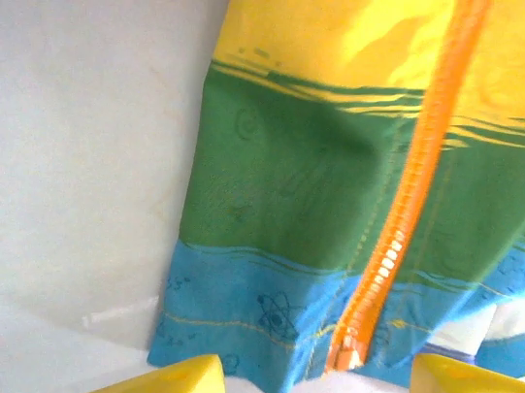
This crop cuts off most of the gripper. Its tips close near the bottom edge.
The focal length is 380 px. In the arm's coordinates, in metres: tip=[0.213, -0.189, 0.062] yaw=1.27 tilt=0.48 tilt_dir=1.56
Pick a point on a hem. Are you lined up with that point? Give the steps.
Hem: pixel (252, 330)
Where the gripper would land: (275, 320)
Error right in the image ≈ -0.005 m
Error up in the image ≈ -0.008 m
Image right, in the arm's axes = (cos(yaw), sin(yaw)) = (cos(1.27), sin(1.27)) = (0.296, 0.955)
Image up, in the arm's axes = (-sin(yaw), cos(yaw)) = (-0.955, 0.296)
Move = error right · image right + error up · image up = -0.005 · (0.296, 0.955) + (-0.008) · (-0.955, 0.296) = (0.006, -0.007) m
Target = tip + move = (0.213, -0.189) + (0.006, -0.007) = (0.219, -0.196) m
Distance to move = √(0.006² + (-0.007)²) = 0.009 m
Lined up (within 0.02 m)? 0.009 < 0.02, so yes
